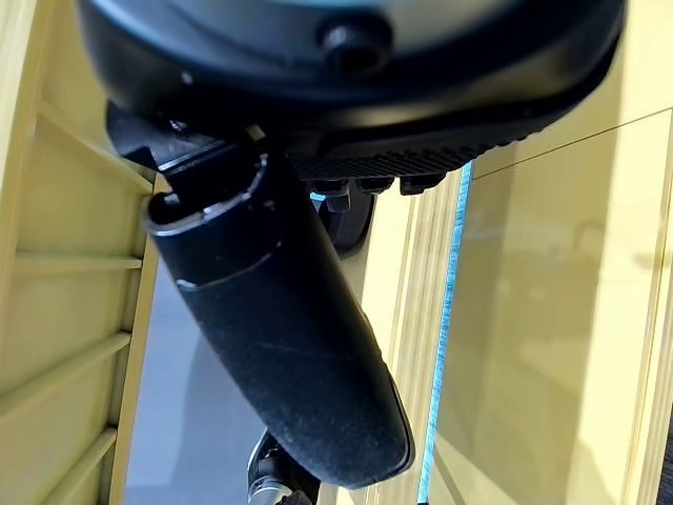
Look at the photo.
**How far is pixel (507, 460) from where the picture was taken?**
591 millimeters from the camera.

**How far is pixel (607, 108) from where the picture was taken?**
511 millimeters from the camera.

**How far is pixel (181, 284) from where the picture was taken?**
63 millimeters from the camera.

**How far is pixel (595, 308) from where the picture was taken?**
482 millimeters from the camera.

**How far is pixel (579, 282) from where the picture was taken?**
510 millimeters from the camera.

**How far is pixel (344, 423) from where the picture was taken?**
79 millimeters from the camera.

